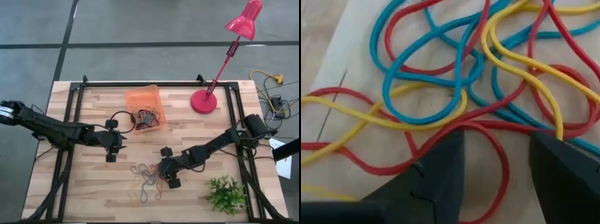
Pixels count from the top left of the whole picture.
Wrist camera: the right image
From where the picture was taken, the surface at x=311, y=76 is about 0.13 m away.
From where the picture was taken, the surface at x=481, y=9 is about 0.13 m away.
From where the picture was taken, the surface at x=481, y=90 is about 0.12 m away.
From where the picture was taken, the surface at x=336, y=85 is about 0.12 m away.
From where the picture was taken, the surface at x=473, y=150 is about 0.11 m away.
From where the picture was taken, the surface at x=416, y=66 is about 0.12 m away.
